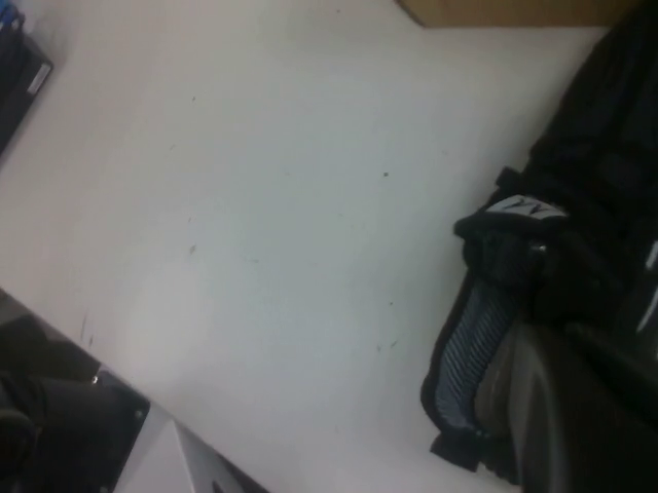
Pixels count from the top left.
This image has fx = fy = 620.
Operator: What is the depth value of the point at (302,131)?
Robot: 19.9 in.
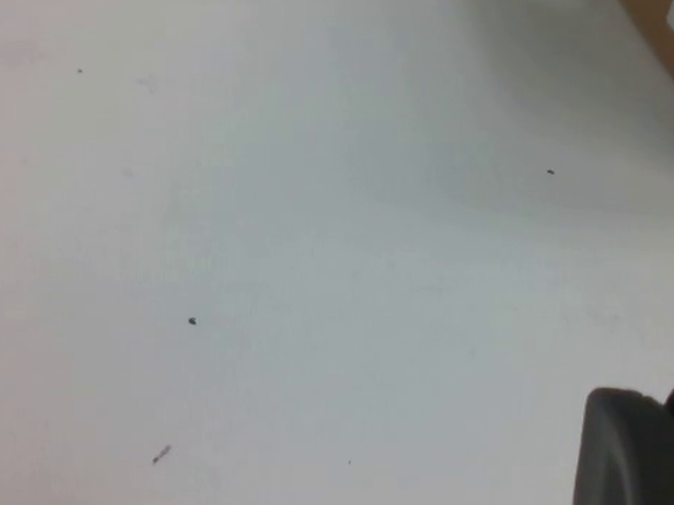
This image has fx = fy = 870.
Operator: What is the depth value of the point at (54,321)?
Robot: 10.6 in.
